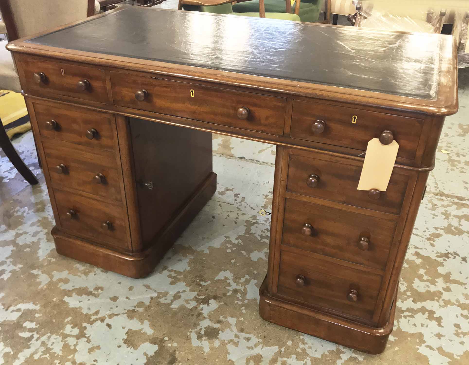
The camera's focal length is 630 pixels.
<question>Report the depth value at the blank paper tag.</question>
<answer>4.6 feet</answer>
<question>Relative to the camera, is pixel <393, 214> nearer than pixel <75, 196>?</question>
<answer>Yes</answer>
<question>What's the depth to the desk drawer @ <200, 103>?</question>
<answer>4.9 feet</answer>
<question>What is the distance between the camera and pixel <68, 209>?</question>
<answer>6.1 feet</answer>
<question>Please tell me the depth of pixel <395, 250> as seen from the camera.</question>
<answer>4.9 feet</answer>
